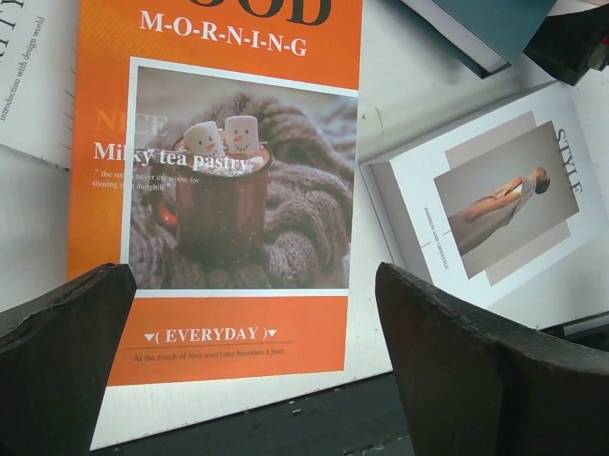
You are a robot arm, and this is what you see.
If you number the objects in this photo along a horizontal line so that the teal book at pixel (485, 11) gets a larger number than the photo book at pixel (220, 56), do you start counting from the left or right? left
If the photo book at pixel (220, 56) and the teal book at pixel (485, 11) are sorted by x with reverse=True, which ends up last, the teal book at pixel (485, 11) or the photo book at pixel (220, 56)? the photo book
